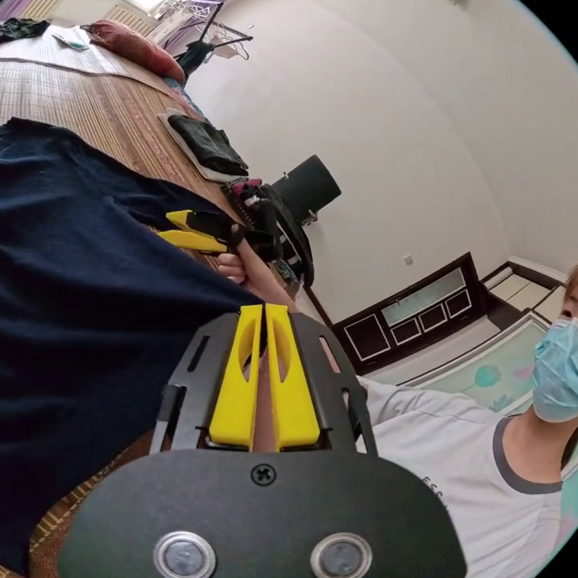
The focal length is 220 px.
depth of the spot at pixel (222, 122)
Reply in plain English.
Relative to the camera, the spot at pixel (222, 122) sits at a depth of 282 centimeters.
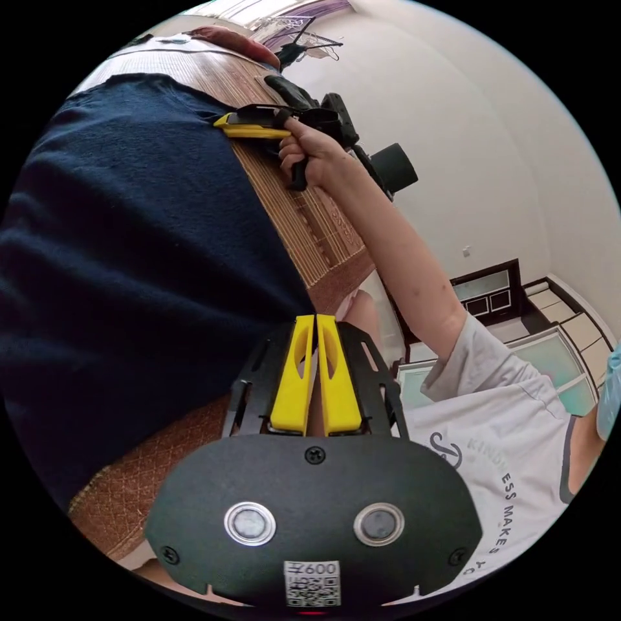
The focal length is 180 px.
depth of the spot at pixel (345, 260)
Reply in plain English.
Relative to the camera, the spot at pixel (345, 260) sits at a depth of 41 centimeters.
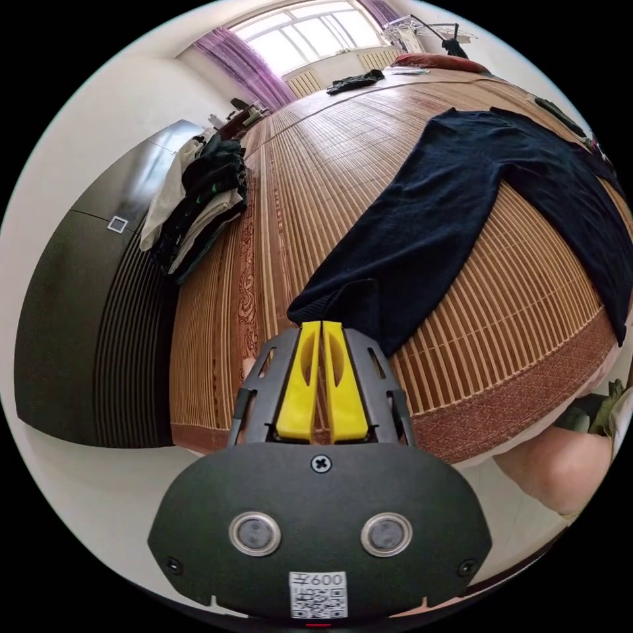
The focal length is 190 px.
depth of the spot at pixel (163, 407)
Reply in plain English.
Relative to the camera, the spot at pixel (163, 407) sits at a depth of 51 centimeters.
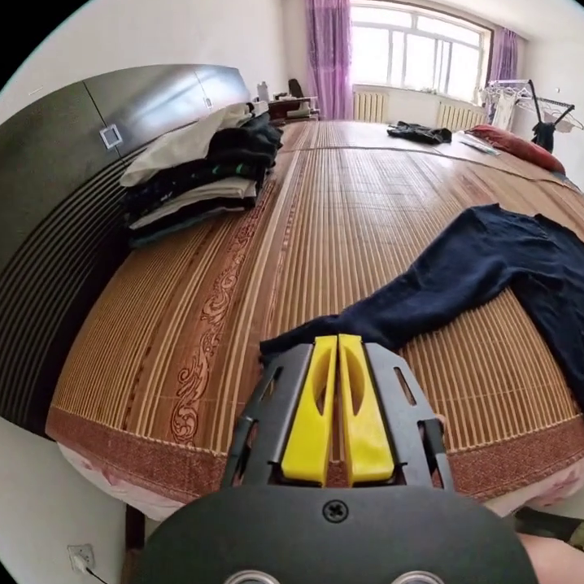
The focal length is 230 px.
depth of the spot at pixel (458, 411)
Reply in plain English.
Relative to the camera, the spot at pixel (458, 411) sits at a depth of 21 centimeters.
